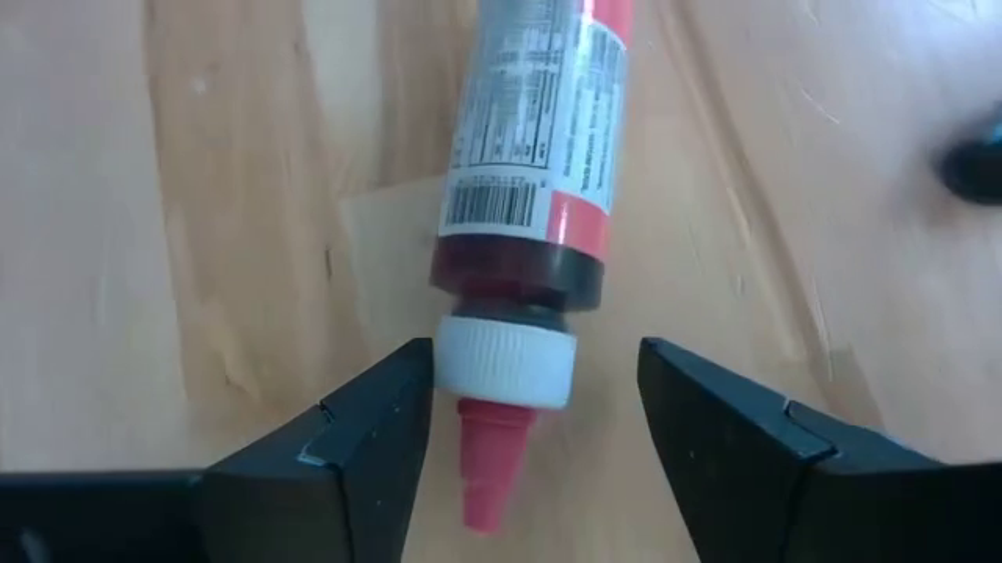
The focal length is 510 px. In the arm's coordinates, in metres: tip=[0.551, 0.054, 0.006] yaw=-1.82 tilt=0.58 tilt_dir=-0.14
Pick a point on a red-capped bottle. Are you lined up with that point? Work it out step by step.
Red-capped bottle: pixel (526, 204)
Where the gripper would land: (548, 367)
Gap right in the picture ≈ -0.004 m
Gap up in the picture ≈ 0.027 m
Picture right, in the arm's axes = (cos(yaw), sin(yaw)) = (cos(-1.82), sin(-1.82)) = (-0.247, -0.969)
Picture up, in the arm's axes = (-sin(yaw), cos(yaw)) = (0.969, -0.247)
Move = gap right × picture right + gap up × picture up = -0.004 × (-0.247, -0.969) + 0.027 × (0.969, -0.247) = (0.027, -0.003) m
Goal = tip + move = (0.551, 0.054) + (0.027, -0.003) = (0.578, 0.051) m
Length of the move = √(0.027² + (-0.003)²) = 0.027 m
Lined up (within 0.02 m)? 0.027 ≥ 0.02, so no
